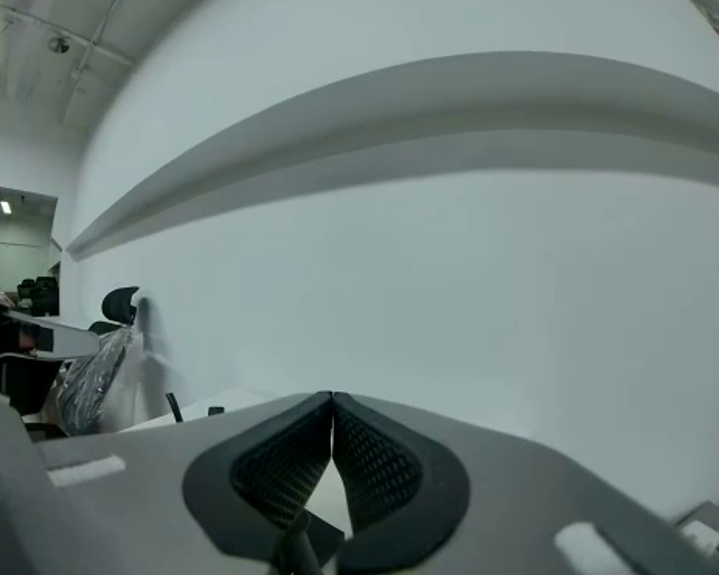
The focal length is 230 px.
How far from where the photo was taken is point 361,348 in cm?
52.1

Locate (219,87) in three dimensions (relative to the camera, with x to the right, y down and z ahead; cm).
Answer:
(-38.0, -55.7, 46.3)

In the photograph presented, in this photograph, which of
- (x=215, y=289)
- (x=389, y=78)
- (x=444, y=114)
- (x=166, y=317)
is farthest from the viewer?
(x=166, y=317)

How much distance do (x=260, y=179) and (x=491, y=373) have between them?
76.3cm

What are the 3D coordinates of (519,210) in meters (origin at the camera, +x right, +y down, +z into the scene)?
(0.318, -0.149, 0.407)

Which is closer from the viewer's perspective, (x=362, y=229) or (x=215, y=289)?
(x=362, y=229)

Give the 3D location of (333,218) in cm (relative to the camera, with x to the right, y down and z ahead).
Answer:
(-6.1, -16.4, 53.8)

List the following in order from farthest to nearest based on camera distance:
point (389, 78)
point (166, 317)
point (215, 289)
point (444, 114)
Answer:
point (166, 317) > point (215, 289) > point (444, 114) > point (389, 78)

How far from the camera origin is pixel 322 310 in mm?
550

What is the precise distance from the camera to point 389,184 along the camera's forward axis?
1.614ft

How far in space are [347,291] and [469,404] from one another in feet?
1.186

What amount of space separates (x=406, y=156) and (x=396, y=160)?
0.91 inches

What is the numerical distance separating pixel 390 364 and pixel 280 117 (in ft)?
2.002

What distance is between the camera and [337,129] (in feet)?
1.684

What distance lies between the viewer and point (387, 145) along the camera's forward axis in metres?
0.490

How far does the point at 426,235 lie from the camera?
0.470 meters

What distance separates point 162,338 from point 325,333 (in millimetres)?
821

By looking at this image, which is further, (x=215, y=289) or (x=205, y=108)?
(x=215, y=289)

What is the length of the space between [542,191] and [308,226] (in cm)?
52.5

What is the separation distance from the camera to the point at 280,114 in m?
0.432

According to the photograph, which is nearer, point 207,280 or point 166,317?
point 207,280

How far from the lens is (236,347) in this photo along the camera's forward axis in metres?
0.649

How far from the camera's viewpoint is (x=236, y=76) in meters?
0.440
